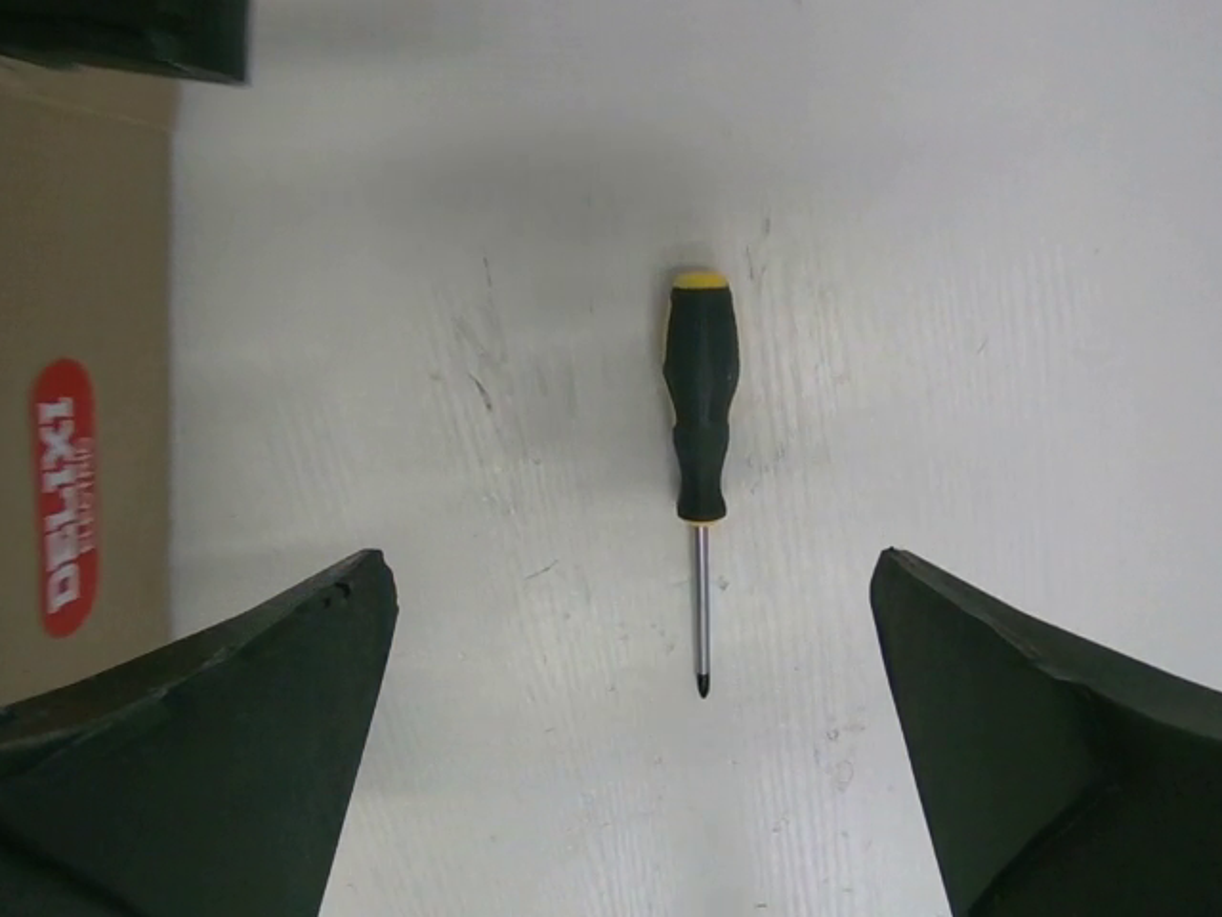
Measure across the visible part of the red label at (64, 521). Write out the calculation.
Real size ≈ 7.8 cm
Opposite edges: (62, 360), (67, 635)
Size in the image = √((67 - 62)² + (635 - 360)²) = 275 px
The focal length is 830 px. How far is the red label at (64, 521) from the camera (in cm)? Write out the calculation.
Distance = focal length × real size / size in the image = 830 × 7.8 / 275 = 23.5 cm
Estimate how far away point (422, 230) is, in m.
0.270
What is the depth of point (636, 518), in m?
0.298
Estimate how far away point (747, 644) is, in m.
0.313
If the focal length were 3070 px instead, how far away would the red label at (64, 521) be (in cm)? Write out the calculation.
Distance = focal length × real size / size in the image = 3070 × 7.8 / 275 = 87.1 cm
